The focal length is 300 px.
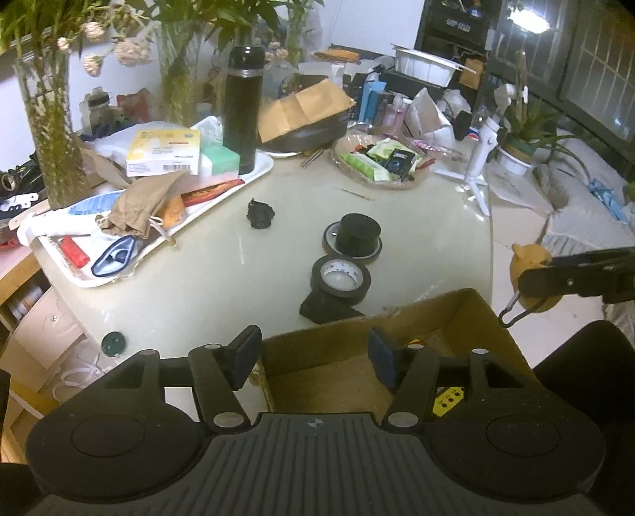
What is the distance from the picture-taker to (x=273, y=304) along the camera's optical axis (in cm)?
33.6

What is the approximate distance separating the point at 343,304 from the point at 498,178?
54.71 inches

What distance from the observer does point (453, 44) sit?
1020mm

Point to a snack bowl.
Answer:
[381,161]

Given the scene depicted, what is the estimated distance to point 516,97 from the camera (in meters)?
0.453

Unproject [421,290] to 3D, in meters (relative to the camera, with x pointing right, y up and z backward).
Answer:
(0.147, -0.036, -0.387)

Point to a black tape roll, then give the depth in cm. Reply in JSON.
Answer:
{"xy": [341, 280], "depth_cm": 36.8}

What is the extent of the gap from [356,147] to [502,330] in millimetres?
564

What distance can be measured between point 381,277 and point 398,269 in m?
0.036

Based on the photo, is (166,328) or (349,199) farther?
(349,199)

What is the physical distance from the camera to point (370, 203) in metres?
0.525

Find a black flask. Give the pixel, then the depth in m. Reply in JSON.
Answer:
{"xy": [242, 107], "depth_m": 0.445}

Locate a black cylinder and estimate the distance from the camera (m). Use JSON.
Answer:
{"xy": [359, 234], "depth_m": 0.384}

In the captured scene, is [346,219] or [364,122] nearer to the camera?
[346,219]

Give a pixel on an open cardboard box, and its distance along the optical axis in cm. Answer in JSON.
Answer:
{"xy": [401, 324], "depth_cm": 27.9}

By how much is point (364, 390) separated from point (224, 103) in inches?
19.12

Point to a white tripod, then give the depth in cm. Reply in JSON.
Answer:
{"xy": [481, 149], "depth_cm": 57.9}

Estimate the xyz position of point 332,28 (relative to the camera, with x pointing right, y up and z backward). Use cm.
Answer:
(9.6, 127.3, -121.3)

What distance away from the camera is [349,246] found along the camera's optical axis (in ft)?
1.288

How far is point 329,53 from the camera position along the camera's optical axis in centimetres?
85.5

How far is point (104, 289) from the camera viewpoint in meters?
0.303

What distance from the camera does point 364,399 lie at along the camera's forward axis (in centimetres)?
25.9

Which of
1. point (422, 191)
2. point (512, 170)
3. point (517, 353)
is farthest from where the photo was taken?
point (512, 170)
